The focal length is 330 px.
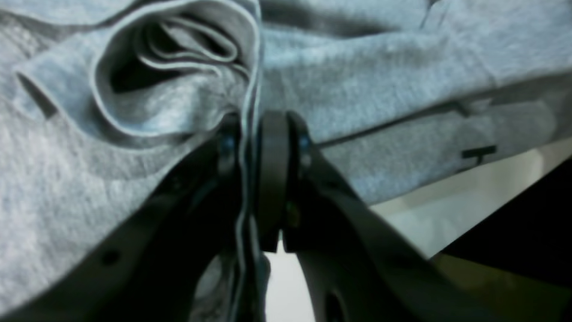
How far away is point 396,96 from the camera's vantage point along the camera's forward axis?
0.626 ft

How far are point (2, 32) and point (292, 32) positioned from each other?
139 mm

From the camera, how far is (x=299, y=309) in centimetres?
20.7

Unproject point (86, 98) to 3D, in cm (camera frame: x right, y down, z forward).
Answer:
(-8.5, -2.7, 13.3)

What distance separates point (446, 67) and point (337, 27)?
0.071 m

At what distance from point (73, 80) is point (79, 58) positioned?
1.1 cm

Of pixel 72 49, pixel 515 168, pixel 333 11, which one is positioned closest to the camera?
pixel 72 49

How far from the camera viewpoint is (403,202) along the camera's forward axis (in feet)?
0.770

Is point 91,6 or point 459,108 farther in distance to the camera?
point 459,108

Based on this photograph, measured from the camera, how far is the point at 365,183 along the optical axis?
0.628ft

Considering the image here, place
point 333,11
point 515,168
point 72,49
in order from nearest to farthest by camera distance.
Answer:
point 72,49 → point 333,11 → point 515,168

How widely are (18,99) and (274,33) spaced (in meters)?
0.127

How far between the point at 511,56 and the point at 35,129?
0.901 feet

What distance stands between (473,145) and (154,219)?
0.223 m

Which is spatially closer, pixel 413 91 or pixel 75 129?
pixel 75 129

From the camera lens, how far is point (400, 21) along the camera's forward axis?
0.212m

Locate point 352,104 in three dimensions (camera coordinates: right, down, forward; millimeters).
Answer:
(36, -31, 180)

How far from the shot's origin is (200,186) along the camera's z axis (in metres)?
0.084

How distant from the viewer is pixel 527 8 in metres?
0.233

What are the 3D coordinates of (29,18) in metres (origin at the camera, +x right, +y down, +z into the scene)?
(-0.111, -0.062, 0.131)

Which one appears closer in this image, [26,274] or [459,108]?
[26,274]

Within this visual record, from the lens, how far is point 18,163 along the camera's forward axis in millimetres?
138

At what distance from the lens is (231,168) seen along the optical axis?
0.306 ft
